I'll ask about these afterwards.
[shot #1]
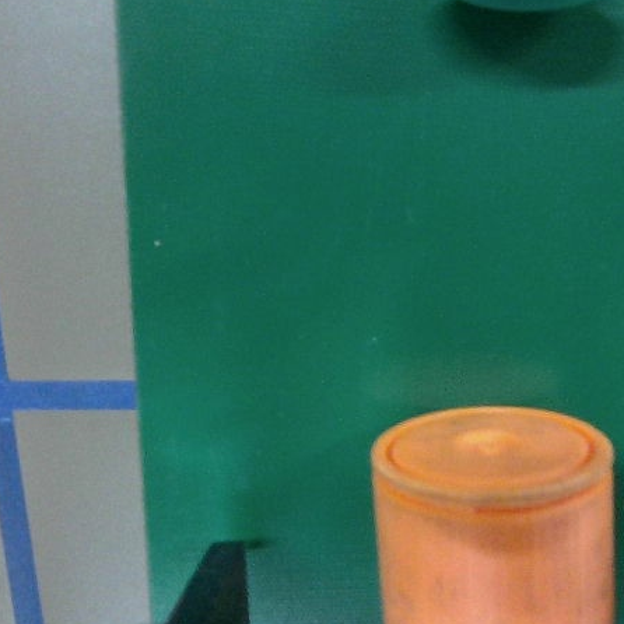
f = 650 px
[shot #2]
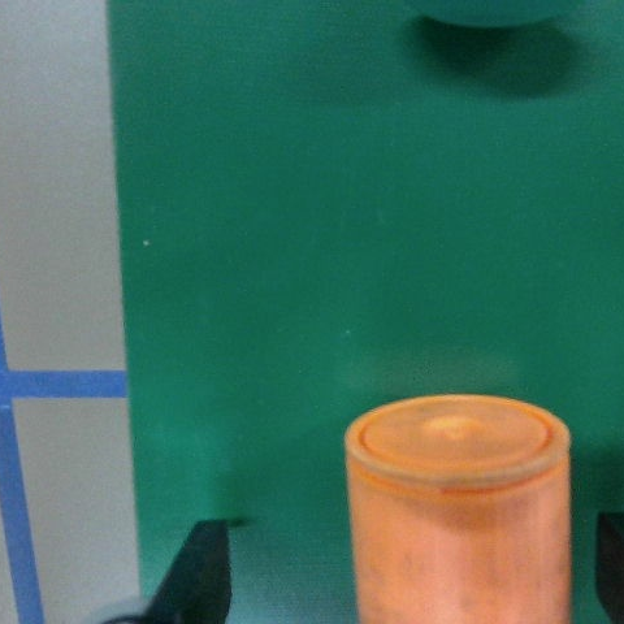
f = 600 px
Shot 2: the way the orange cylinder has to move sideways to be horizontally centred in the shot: left.
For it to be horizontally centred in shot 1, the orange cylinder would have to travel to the left.
